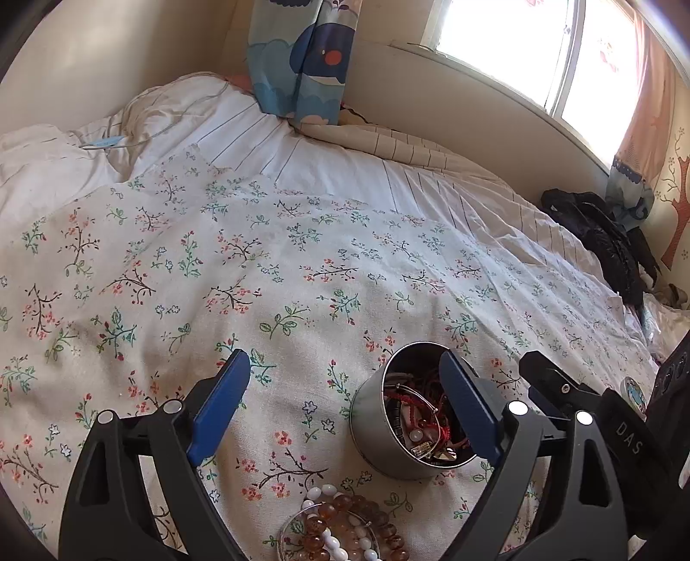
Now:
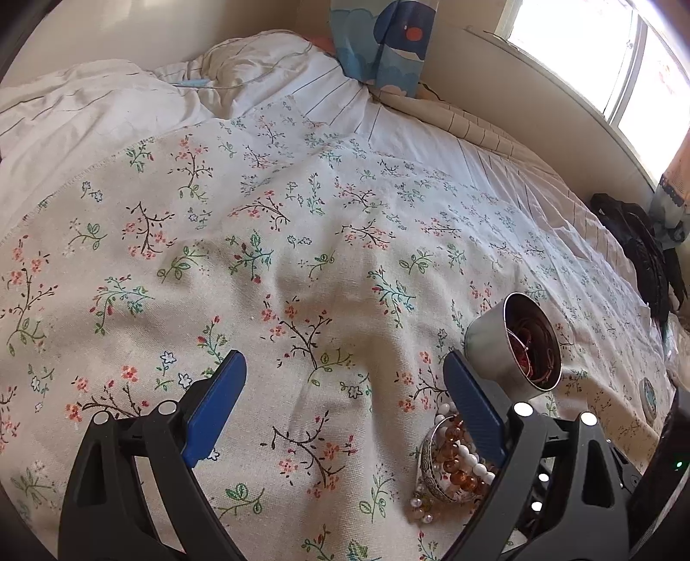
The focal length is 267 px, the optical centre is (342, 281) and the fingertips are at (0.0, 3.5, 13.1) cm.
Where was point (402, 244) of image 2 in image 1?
[267, 303]
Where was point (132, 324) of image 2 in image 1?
[26, 400]
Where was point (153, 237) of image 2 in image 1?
[45, 318]
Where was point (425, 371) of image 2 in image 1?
[281, 455]
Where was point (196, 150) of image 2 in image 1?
[83, 224]
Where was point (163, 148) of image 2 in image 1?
[54, 226]
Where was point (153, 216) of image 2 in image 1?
[44, 297]
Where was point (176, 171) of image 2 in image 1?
[64, 249]
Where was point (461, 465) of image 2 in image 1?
[330, 557]
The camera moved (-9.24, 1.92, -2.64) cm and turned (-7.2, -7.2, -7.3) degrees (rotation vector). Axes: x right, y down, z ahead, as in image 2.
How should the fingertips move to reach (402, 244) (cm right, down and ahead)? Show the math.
In image 1: (267, 303)
Lens distortion: small
With the camera's turn undone = (267, 303) rotated by (7.2, 7.2, 7.3) degrees = (302, 262)
Disparity in x = 302 − 402 = -100 px
Pixels from centre = 302 − 342 = -40 px
Depth = (focal length × move right − pixels from centre × move ahead) ÷ disparity = (267 × (-9.24) − (-40) × (-2.64)) ÷ (-100) = (-2467.08 − 105.6) ÷ (-100) = -2572.68 ÷ (-100) = 25.7 cm
Right of the camera = (x − centre x) × depth ÷ focal length = (402 − 342) × 25.7 ÷ 267 = 5.8 cm
Down from the camera = (y − centre y) × depth ÷ focal length = (244 − 281) × 25.7 ÷ 267 = -3.6 cm
Offset = (right, down, depth) − fingertips = (5.8, -3.6, 25.7) − (0.0, 3.5, 13.1) = (5.8, -7.1, 12.6) cm
Between the fingers? no
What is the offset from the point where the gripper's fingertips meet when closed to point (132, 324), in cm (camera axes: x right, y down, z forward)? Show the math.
In image 1: (26, 400)
Lens distortion: too large to triangulate
Estimated depth ≈ 12.2 cm
Right of the camera ≈ -12.7 cm
Down from the camera ≈ 2.6 cm
Offset = (right, down, depth) − fingertips = (-12.7, 2.6, 12.2) − (0.0, 3.5, 13.1) = (-12.7, -0.9, -0.9) cm
Between the fingers? no
